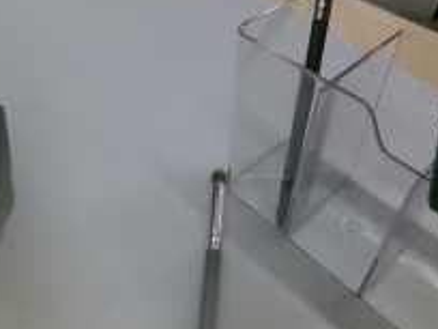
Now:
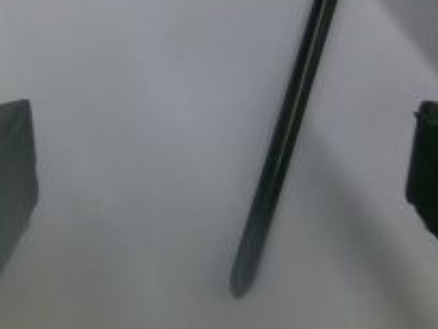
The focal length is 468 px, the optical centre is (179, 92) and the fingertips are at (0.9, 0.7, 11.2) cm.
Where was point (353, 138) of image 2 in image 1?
out of view
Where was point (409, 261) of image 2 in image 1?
out of view
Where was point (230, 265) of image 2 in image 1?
out of view
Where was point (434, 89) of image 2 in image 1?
[305, 312]
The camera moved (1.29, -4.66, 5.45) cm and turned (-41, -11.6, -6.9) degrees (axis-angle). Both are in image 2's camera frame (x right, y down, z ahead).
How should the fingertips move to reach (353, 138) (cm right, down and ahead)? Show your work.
Match in image 1: out of view, so can't triangulate
Depth: about 15.0 cm
Right of the camera = (x - centre x) * depth / focal length = (353 - 179) * 15.0 / 468 = 5.6 cm
Down from the camera = (y - centre y) * depth / focal length = (138 - 92) * 15.0 / 468 = 1.5 cm
From the fingertips = (right, down, depth) - fingertips = (5.6, 1.5, 15.0) - (0.9, 0.7, 11.2) = (4.7, 0.8, 3.8) cm
Between the fingers? no
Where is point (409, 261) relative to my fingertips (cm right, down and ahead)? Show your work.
Match in image 1: out of view, so can't triangulate
Depth: about 14.2 cm
Right of the camera = (x - centre x) * depth / focal length = (409 - 179) * 14.2 / 468 = 7.0 cm
Down from the camera = (y - centre y) * depth / focal length = (261 - 92) * 14.2 / 468 = 5.1 cm
From the fingertips = (right, down, depth) - fingertips = (7.0, 5.1, 14.2) - (0.9, 0.7, 11.2) = (6.1, 4.4, 3.0) cm
Between the fingers? no
